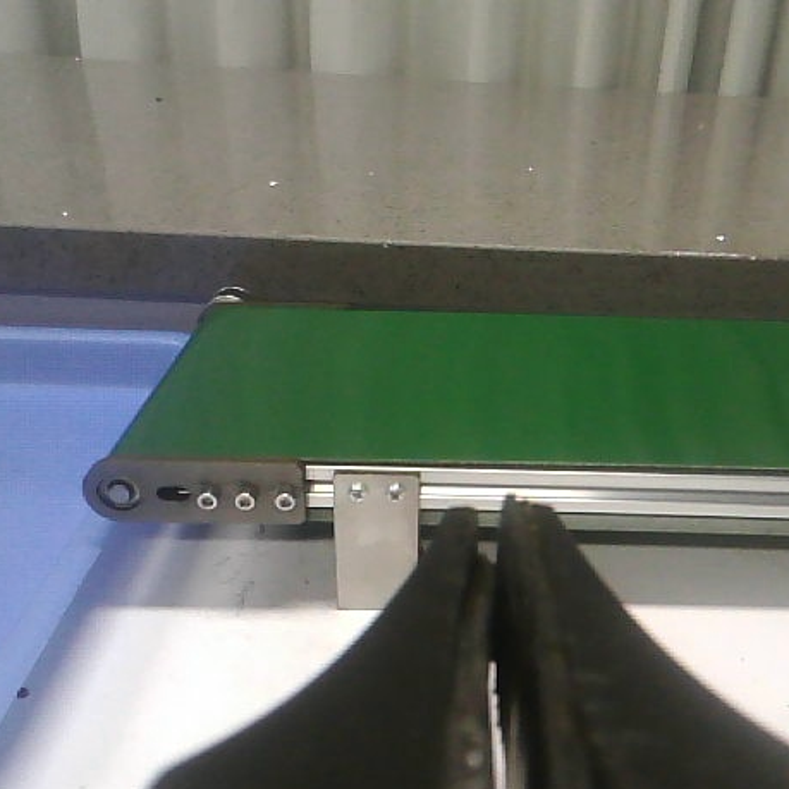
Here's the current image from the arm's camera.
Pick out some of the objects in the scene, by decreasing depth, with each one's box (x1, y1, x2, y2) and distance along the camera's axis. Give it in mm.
- silver metal bracket: [333, 471, 419, 609]; 336 mm
- silver metal bracket: [83, 456, 308, 524]; 323 mm

